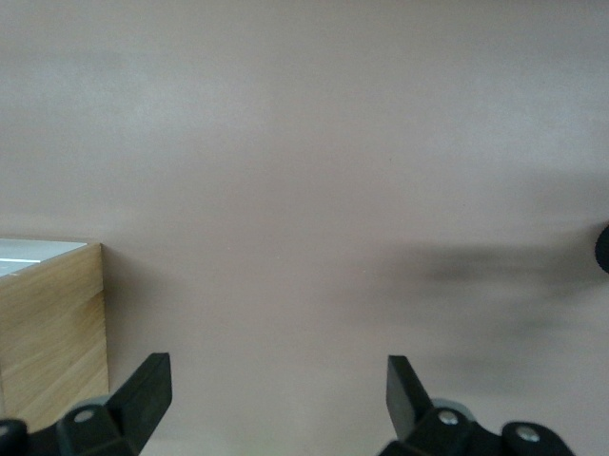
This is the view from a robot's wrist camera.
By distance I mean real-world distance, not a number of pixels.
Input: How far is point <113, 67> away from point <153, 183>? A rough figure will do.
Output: Approx. 17 centimeters
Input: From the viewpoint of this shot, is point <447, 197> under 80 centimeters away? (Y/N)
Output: Y
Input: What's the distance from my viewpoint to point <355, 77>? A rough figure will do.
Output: Approx. 52 centimeters
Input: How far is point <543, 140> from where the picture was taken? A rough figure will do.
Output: Approx. 53 centimeters
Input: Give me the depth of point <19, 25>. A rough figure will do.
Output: Approx. 52 centimeters
